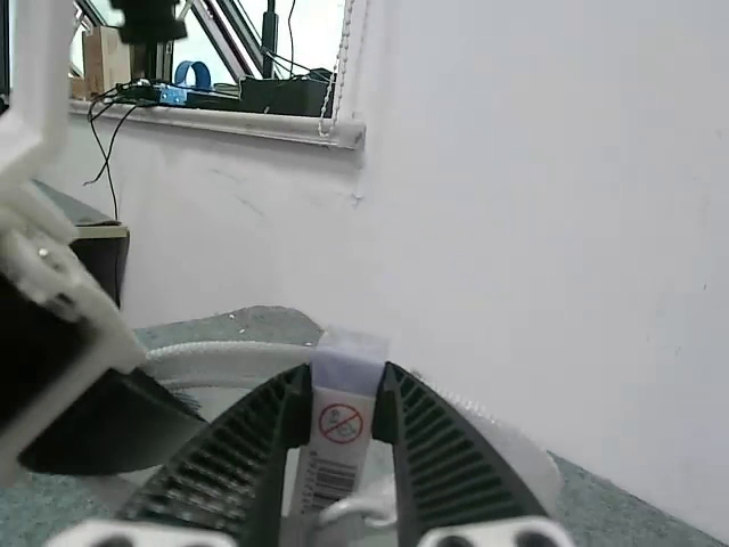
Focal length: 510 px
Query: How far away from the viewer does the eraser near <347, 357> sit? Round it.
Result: 13 centimetres, roughly.
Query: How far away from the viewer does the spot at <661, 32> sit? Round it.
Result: 38 centimetres, roughly.
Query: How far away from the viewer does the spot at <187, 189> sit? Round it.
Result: 95 centimetres, roughly.
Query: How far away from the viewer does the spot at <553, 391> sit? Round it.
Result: 46 centimetres, roughly.
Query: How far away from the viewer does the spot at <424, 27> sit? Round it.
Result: 54 centimetres, roughly.
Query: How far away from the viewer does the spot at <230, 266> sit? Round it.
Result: 86 centimetres, roughly.
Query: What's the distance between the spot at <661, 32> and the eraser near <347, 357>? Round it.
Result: About 40 centimetres, straight-line.
